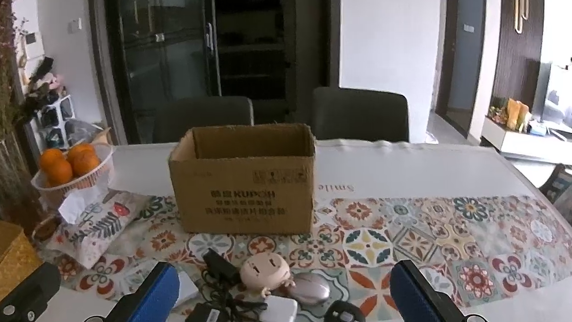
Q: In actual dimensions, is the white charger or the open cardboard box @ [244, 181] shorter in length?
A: The white charger.
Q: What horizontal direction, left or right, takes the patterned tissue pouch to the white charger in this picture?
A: Right.
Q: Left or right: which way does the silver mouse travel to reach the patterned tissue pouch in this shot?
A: Left.
